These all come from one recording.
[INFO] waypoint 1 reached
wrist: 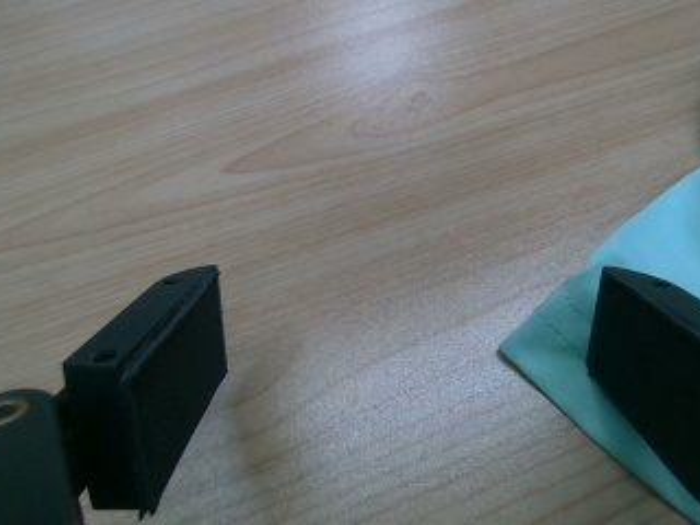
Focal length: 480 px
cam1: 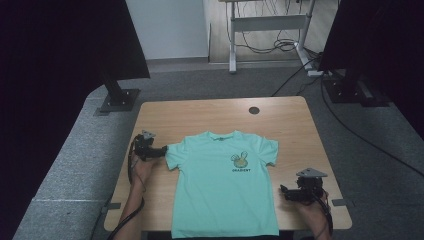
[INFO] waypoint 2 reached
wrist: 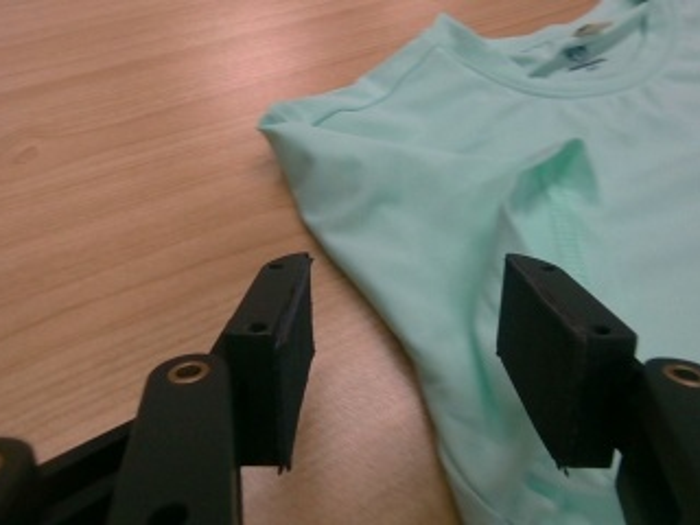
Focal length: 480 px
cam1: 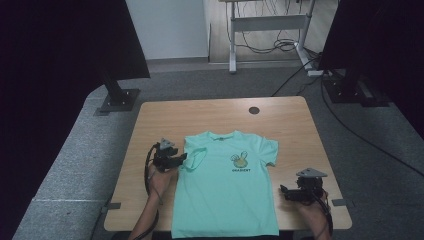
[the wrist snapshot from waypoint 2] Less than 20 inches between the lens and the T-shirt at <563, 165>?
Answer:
Yes
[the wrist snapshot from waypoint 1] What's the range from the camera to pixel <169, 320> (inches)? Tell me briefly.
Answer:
About 2.9 inches from the camera.
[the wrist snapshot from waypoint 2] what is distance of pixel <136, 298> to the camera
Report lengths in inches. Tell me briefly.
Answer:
Maybe 5.7 inches.
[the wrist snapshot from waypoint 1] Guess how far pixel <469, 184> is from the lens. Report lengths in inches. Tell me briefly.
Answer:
Around 5.1 inches.
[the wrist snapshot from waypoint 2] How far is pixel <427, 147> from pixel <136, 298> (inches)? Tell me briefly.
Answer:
Straight line: 4.4 inches.
